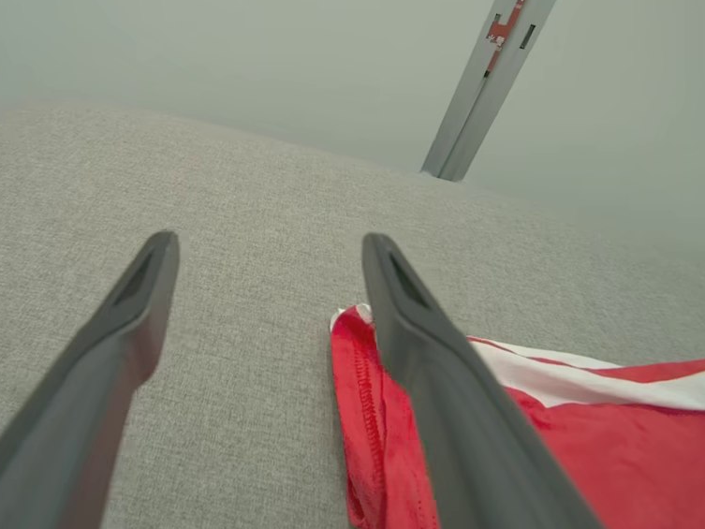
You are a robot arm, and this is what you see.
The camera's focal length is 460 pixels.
Seen from the camera, the point at (565, 301) lies at a depth of 36.3 cm.
When the point at (488, 56) and the point at (279, 440) are compared by distance to the camera, the closer is the point at (279, 440).
Measured from the camera, the closer of the point at (37, 221) and the point at (550, 17) is the point at (37, 221).
Looking through the camera, the point at (147, 48) is about 65.5 cm away.
Between the point at (550, 17) and the point at (488, 56), the distance is 9.1 cm.
